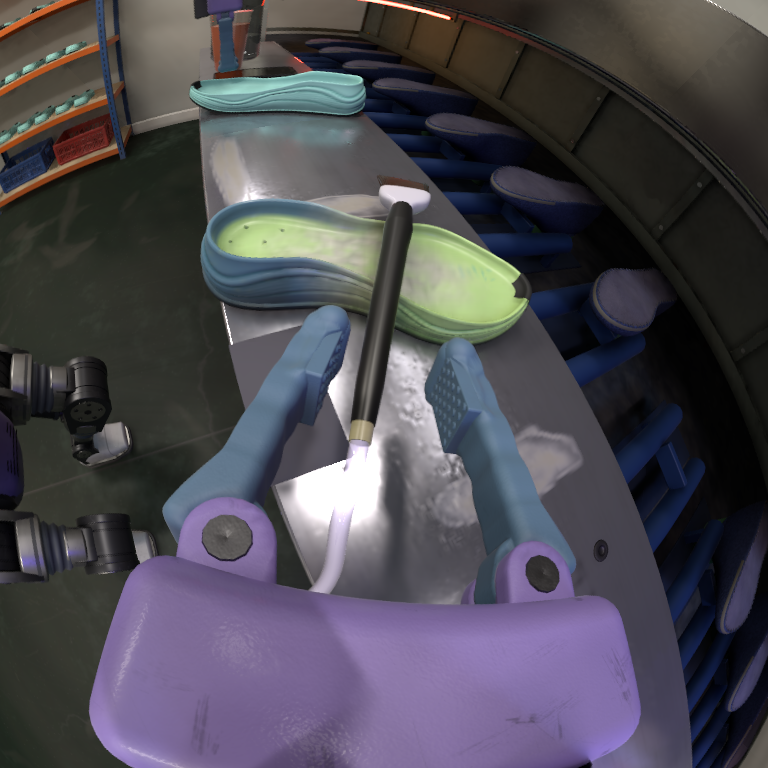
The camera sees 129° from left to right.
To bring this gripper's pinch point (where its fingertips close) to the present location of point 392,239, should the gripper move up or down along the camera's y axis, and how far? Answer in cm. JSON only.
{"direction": "up", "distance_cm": 8.1}

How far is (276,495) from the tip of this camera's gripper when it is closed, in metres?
0.097

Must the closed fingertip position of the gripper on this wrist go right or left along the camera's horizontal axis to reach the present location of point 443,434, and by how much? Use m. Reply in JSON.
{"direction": "right", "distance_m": 0.019}

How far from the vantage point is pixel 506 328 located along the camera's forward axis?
234 millimetres

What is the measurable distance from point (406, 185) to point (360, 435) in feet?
0.704

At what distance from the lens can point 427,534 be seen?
175 millimetres

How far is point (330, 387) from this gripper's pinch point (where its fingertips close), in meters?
0.074

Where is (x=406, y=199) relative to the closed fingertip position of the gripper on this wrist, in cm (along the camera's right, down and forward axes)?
(1.5, -12.9, 9.7)

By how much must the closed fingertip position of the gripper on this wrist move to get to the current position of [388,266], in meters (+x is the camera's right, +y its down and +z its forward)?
(0.000, -0.058, 0.057)

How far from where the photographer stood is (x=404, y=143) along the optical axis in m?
0.464

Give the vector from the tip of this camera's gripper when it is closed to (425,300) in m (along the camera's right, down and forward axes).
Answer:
(0.026, -0.045, 0.091)

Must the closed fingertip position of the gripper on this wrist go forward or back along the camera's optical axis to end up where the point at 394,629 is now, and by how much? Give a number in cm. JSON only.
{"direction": "back", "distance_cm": 9.9}

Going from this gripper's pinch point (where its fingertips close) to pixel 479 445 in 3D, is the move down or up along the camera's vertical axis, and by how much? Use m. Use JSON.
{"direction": "down", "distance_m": 0.030}

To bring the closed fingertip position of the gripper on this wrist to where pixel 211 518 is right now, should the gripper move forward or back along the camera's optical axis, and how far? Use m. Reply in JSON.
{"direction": "back", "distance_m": 0.082}

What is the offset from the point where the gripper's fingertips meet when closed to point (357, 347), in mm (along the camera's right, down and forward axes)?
(-19, -12, 81)

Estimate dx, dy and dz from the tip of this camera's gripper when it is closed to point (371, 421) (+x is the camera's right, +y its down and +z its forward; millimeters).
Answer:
(-8, 28, 15)

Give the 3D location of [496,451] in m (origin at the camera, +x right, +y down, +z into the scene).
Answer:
(0.033, 0.020, 0.094)

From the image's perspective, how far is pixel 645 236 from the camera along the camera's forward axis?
0.692 meters
